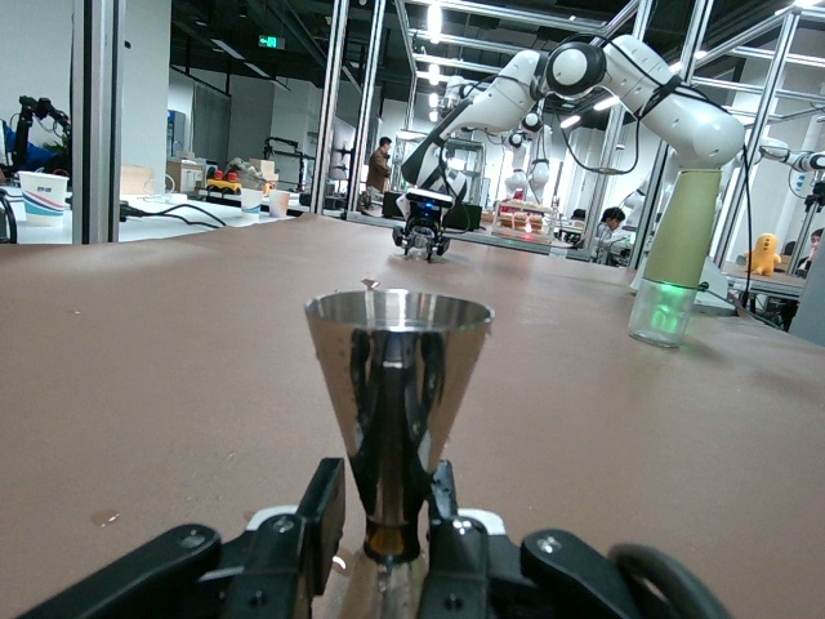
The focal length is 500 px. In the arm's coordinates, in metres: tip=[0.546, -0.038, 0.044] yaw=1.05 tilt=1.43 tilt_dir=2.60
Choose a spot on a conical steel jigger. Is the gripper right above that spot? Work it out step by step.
Conical steel jigger: pixel (396, 351)
Where the gripper would land: (385, 504)
Offset right in the picture ~ -0.003 m
Offset up in the picture ~ -0.047 m (measured in the arm's xy plane; from this camera angle, the point appears above the landing spot)
Picture right, in the arm's axes = (cos(yaw), sin(yaw)) = (cos(1.05), sin(1.05)) = (0.498, 0.867)
Picture up, in the arm's axes = (-sin(yaw), cos(yaw)) = (-0.867, 0.498)
Move = offset right * picture right + offset up * picture up = -0.003 * (0.498, 0.867) + (-0.047) * (-0.867, 0.498) = (0.039, -0.026) m
Goal = tip + move = (0.546, -0.038) + (0.039, -0.026) = (0.585, -0.064) m
Length of the move = sqrt(0.039**2 + (-0.026)**2) = 0.047 m
Lined up (within 0.02 m)? 0.047 >= 0.02, so no
